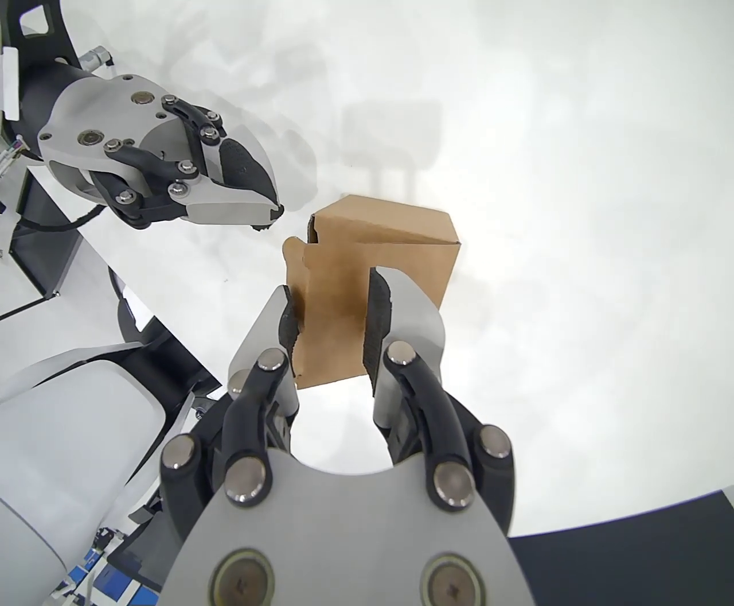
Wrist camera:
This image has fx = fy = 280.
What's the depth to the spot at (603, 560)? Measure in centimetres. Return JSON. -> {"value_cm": 29.7}
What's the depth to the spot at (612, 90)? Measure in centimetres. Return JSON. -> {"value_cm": 15.4}
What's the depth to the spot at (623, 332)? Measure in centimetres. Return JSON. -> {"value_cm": 21.1}
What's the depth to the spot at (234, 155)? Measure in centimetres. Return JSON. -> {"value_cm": 15.1}
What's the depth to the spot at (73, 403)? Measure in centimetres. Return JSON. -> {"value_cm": 32.5}
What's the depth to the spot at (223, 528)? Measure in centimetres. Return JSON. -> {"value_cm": 5.3}
